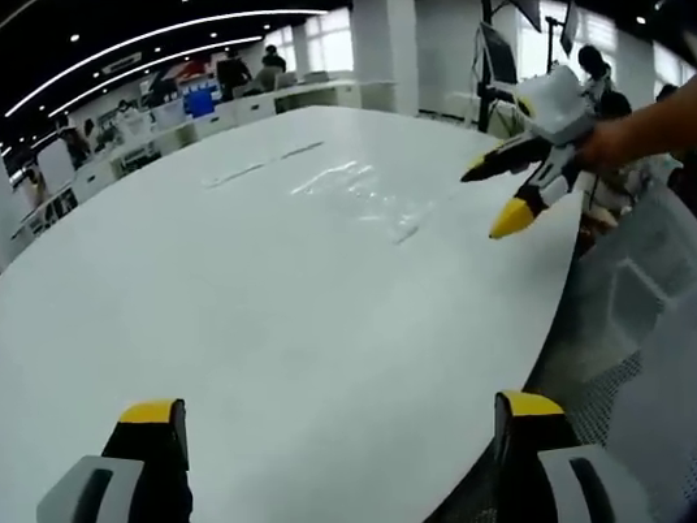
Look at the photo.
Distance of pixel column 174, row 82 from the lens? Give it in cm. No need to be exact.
The camera is 389 centimetres from pixel column 174, row 82.
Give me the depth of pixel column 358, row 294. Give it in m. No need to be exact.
About 0.25 metres.
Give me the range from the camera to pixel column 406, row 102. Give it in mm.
4177 millimetres or so.
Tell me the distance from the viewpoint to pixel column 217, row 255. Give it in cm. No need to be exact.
About 31 centimetres from the camera.
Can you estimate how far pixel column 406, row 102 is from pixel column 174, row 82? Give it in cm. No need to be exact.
They're about 458 centimetres apart.
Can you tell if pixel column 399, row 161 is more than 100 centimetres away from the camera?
no
